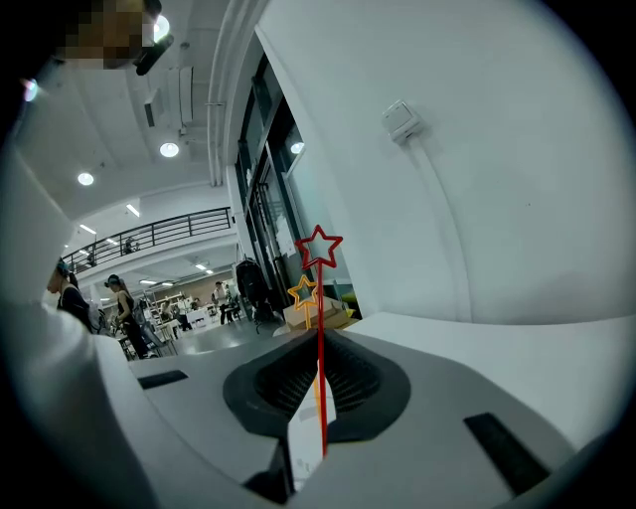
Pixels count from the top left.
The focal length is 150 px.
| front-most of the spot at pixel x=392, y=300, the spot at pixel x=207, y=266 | spot at pixel x=392, y=300 |
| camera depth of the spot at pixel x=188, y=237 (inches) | 136.5 |
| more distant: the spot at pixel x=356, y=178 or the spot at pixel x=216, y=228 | spot at pixel x=216, y=228 |
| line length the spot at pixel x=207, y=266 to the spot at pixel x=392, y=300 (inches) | 199.0 |
